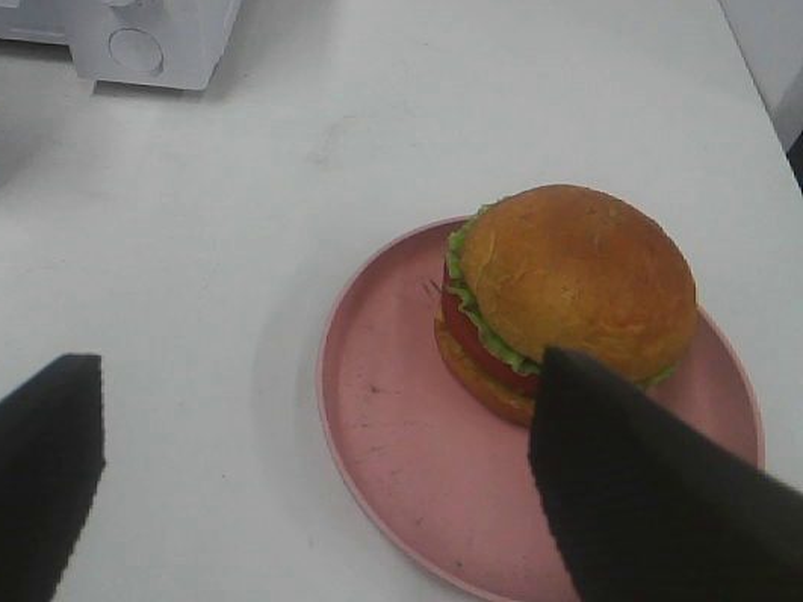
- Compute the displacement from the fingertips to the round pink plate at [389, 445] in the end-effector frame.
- 39 millimeters right, 169 millimeters down, 205 millimeters forward.
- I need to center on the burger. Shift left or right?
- Right.
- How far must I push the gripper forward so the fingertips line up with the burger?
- 189 millimeters.
